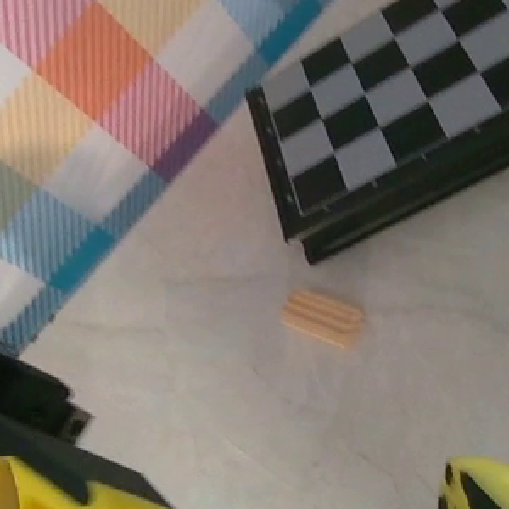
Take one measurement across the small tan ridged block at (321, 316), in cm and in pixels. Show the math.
Physical size ≈ 6.2 cm
Edge pixels: (286, 302), (359, 332)
Size in the image = √((359 - 286)² + (332 - 302)²) = 79 px
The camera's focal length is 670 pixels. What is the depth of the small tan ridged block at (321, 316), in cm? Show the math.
Distance = focal length · physical size / size in the image = 670 · 6.2 / 79 = 52.6 cm
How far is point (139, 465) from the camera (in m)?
0.544
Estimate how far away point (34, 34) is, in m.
0.602
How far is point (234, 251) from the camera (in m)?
0.592
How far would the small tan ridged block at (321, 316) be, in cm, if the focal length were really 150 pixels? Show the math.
Distance = focal length · physical size / size in the image = 150 · 6.2 / 79 = 11.8 cm
